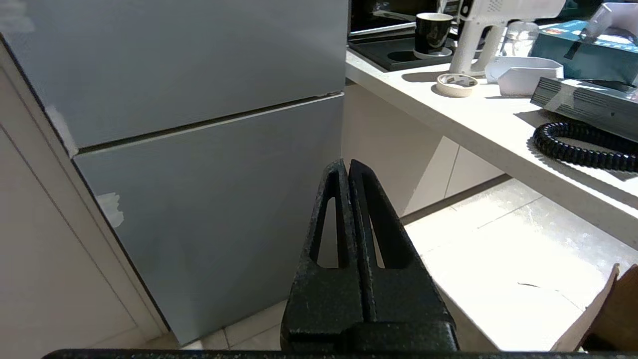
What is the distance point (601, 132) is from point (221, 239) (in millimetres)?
801

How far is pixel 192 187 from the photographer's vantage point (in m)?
0.72

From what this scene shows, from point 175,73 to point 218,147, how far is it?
0.17 m

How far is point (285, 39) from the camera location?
0.64 metres

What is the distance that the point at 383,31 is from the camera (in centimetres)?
94.9

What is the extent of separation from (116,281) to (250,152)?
0.51m

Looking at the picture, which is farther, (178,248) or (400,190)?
(400,190)

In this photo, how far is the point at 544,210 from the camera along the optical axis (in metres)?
1.51

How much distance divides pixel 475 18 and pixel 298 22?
35.5cm

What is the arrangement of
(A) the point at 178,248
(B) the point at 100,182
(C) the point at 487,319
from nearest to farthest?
(B) the point at 100,182 → (A) the point at 178,248 → (C) the point at 487,319

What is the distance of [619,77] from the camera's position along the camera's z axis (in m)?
0.62

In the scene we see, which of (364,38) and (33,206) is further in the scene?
(364,38)

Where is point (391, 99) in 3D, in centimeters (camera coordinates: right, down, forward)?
(14.6, -16.7, 69.1)

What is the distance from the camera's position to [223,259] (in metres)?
0.88

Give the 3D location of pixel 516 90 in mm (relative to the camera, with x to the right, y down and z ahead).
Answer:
(377, -169, 630)

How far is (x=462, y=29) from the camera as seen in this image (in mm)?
670

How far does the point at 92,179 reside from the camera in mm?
607

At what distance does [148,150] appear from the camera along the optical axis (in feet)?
2.06

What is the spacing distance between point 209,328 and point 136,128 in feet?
2.34

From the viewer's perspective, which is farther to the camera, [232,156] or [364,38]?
[364,38]

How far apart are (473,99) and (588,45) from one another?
26.1cm

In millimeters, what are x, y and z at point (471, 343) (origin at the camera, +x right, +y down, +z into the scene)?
(490, 545, 1061)

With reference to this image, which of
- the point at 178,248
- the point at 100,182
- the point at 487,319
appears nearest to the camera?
the point at 100,182
